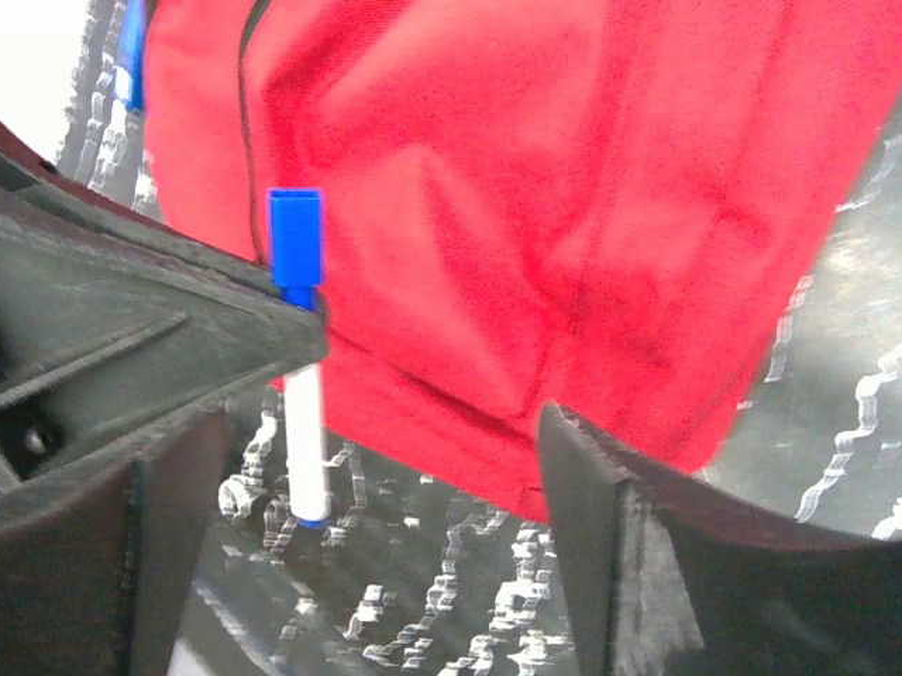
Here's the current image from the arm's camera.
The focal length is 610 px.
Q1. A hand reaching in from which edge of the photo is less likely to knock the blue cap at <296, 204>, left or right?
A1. right

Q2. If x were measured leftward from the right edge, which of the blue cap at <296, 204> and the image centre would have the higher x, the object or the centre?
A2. the object

